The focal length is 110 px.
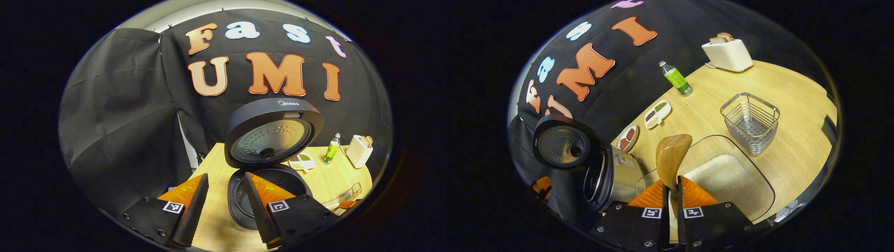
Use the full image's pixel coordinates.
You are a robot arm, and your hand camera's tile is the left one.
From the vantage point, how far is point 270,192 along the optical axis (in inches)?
3.35

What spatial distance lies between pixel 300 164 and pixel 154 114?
1.033 m

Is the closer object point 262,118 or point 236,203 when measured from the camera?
point 262,118

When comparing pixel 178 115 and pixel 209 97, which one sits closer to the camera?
pixel 209 97

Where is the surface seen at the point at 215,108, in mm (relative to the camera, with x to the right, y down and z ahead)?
(-64, -165, 855)

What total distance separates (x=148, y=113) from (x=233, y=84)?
0.642 metres

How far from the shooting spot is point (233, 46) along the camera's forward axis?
22.07 inches

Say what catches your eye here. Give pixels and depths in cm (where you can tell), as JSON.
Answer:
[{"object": "rice cooker", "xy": [237, 205], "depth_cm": 19.8}, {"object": "chopstick holder", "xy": [351, 193]}, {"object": "bottle", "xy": [331, 150]}]

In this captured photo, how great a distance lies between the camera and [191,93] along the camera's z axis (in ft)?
3.020

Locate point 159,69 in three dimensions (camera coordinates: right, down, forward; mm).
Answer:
(-574, -584, 740)

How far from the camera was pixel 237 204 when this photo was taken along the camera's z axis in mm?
202

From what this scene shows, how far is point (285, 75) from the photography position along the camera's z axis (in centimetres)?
51.4

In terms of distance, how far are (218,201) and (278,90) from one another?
2.329ft

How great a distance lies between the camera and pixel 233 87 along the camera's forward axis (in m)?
0.696

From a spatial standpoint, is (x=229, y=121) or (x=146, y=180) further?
(x=146, y=180)

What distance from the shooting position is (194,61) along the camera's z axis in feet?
2.356

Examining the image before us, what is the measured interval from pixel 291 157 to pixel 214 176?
0.381 metres

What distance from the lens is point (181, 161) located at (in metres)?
1.133
